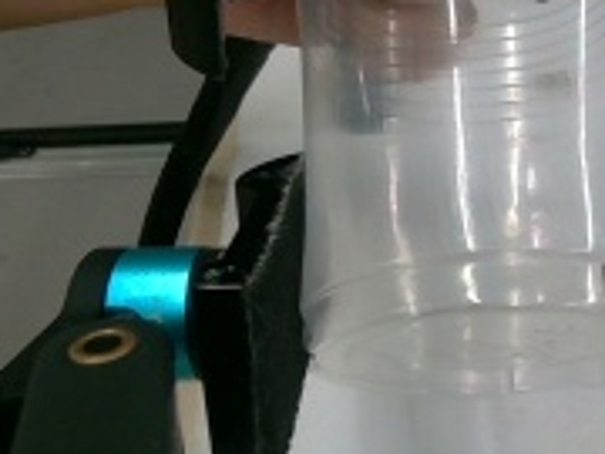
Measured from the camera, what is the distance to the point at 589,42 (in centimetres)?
7.3

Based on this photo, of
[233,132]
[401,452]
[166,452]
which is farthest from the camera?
[233,132]

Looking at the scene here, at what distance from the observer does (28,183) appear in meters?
1.661

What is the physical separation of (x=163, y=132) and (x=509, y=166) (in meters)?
1.594

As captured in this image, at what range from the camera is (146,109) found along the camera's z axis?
5.650 ft

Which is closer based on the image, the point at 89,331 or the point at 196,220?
the point at 89,331

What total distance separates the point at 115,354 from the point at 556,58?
0.169 feet

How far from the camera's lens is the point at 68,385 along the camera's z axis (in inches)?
2.57

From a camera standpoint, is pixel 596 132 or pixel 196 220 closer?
pixel 596 132

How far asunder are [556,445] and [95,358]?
0.181 m

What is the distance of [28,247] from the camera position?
1490 millimetres

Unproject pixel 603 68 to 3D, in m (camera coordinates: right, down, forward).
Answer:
(0.032, -0.017, 0.073)

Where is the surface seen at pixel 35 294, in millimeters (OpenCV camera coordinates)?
(-461, 115, 1380)

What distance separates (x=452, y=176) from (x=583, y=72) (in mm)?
18

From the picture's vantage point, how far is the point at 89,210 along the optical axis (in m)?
1.553

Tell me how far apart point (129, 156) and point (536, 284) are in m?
1.634

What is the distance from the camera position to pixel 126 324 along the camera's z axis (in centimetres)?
7.4

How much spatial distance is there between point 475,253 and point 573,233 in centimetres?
1.0

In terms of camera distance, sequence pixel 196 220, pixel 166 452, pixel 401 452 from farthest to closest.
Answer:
pixel 196 220 > pixel 401 452 > pixel 166 452

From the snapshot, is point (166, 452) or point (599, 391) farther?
point (599, 391)

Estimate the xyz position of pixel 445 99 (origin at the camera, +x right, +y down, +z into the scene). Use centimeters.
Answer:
(1.5, -1.3, 7.3)

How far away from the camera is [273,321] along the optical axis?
82 mm

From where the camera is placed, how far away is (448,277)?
7.1 centimetres
